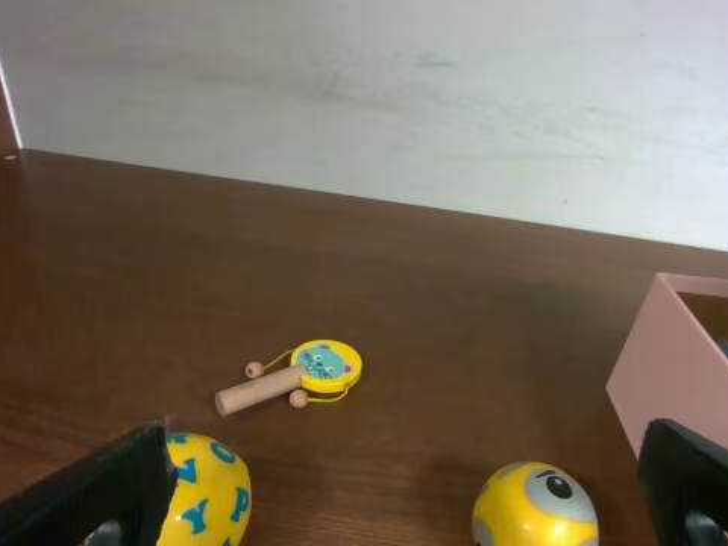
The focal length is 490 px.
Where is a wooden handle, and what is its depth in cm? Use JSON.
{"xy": [249, 393], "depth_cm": 30.5}
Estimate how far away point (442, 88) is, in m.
0.55
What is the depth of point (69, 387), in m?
0.31
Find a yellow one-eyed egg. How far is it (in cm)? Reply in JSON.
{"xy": [533, 508], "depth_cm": 21.5}
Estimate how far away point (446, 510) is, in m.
0.27
